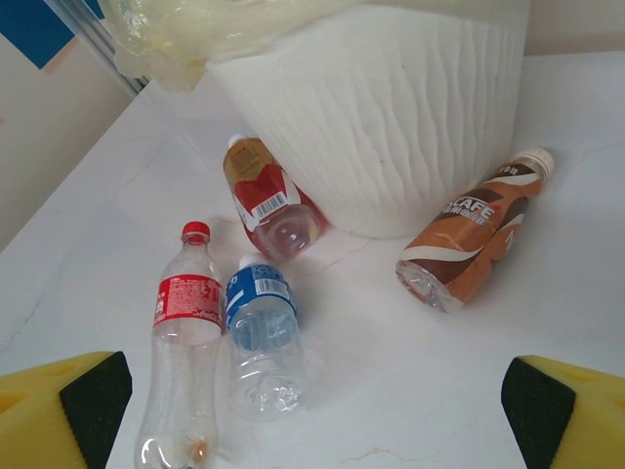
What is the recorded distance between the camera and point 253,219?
35.8 cm

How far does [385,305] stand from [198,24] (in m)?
0.249

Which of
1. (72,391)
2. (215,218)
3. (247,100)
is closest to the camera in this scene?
(72,391)

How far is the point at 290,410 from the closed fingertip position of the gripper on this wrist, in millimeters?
239

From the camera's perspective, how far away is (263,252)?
0.377m

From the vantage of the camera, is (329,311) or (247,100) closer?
(247,100)

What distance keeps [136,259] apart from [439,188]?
15.17 inches

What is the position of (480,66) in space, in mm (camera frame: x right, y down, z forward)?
(102, -101, 229)

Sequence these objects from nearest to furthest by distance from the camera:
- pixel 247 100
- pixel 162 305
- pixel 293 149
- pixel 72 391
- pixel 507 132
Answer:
pixel 72 391 → pixel 247 100 → pixel 293 149 → pixel 507 132 → pixel 162 305

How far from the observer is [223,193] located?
1.637ft

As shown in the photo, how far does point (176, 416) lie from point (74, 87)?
27.16 inches

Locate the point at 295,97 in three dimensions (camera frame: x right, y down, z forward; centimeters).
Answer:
(-0.9, -8.2, 22.8)

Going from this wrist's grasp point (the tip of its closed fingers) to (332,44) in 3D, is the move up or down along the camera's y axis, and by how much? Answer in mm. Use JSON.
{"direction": "up", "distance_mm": 129}

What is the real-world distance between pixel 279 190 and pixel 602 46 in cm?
36.7

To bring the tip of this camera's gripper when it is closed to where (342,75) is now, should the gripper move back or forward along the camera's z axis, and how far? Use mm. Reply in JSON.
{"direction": "forward", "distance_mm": 115}

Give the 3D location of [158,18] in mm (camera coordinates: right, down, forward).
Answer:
(-77, -110, 193)

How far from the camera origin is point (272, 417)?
309 millimetres

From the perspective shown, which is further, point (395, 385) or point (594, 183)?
point (594, 183)

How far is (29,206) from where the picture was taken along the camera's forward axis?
70.9 centimetres

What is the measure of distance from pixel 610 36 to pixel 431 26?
1.078 feet

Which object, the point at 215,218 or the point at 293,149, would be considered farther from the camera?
the point at 215,218

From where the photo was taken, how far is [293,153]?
0.292m

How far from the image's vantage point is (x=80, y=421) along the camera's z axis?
3.02 inches

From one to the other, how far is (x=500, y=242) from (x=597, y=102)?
0.655 ft

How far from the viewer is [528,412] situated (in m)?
0.084

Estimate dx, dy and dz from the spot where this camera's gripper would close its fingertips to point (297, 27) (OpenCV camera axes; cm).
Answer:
(-0.8, -13.3, 8.9)

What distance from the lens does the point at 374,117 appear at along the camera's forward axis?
9.27 inches
